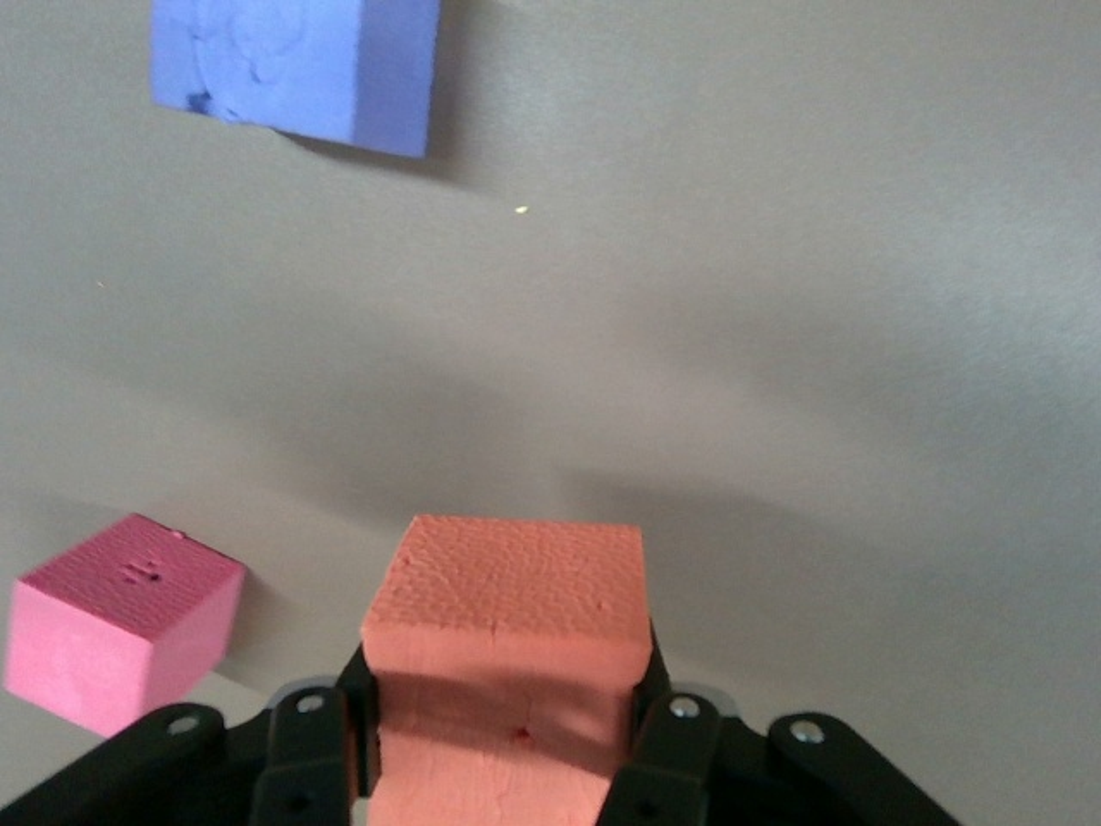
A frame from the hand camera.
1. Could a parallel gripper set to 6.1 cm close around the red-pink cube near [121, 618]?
No
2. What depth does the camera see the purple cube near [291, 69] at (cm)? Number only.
18.0
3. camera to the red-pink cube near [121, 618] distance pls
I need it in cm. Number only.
25.8
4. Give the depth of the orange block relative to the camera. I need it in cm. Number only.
14.1
